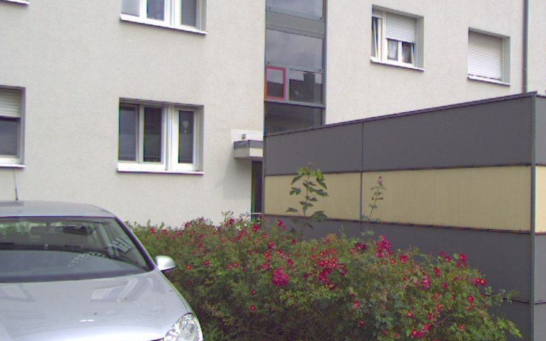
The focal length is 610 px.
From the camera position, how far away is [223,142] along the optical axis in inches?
500

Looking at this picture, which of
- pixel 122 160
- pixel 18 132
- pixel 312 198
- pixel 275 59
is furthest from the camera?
pixel 275 59

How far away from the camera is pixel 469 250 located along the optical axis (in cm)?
536

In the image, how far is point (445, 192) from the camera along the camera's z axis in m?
5.65

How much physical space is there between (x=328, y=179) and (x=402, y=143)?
4.29 feet

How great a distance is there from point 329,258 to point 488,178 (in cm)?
180

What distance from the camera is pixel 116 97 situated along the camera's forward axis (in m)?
12.0

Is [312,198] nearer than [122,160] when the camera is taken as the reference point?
Yes

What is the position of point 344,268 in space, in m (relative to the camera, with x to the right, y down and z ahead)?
(0.51, 0.68, 4.32)

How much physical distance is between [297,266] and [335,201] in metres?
2.06

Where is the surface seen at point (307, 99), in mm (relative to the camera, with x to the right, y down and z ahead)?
(876, -1705, 15091)

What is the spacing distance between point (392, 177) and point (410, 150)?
1.22ft

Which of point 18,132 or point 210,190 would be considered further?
point 210,190

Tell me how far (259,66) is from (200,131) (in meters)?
1.93

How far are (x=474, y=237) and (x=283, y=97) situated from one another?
36.8 feet

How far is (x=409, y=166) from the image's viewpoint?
20.0ft

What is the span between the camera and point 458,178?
552cm

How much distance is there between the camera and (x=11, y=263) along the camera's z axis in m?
6.08

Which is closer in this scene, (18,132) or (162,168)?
(18,132)

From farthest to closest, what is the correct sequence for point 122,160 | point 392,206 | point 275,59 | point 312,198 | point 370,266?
point 275,59, point 122,160, point 312,198, point 392,206, point 370,266

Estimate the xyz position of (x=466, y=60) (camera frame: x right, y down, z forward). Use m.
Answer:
(5.47, -2.98, 16.92)

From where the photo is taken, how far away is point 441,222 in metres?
5.71

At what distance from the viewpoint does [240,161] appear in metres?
12.9
